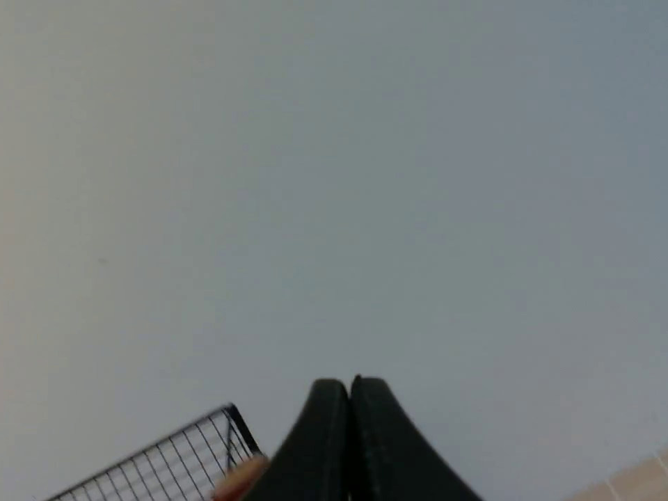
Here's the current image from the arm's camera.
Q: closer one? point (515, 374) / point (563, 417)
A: point (563, 417)
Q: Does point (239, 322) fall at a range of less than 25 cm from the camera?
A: nope
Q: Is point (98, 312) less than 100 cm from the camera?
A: yep
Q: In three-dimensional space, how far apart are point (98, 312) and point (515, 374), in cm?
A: roughly 40.2 cm
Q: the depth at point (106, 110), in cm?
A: roughly 54.8 cm
